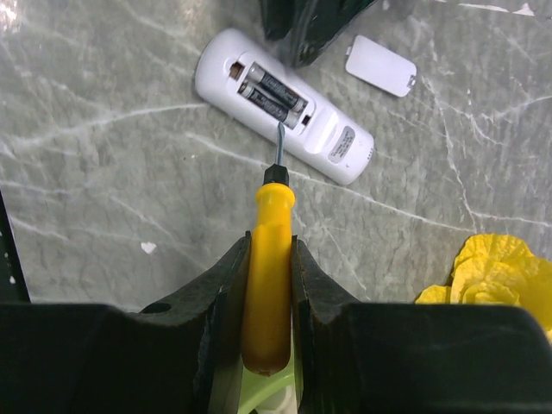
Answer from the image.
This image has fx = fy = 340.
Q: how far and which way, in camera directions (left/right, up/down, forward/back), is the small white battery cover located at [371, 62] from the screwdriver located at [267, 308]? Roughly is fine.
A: 7 cm right / 14 cm up / 14 cm forward
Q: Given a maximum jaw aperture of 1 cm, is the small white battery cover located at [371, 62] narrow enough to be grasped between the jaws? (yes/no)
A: No
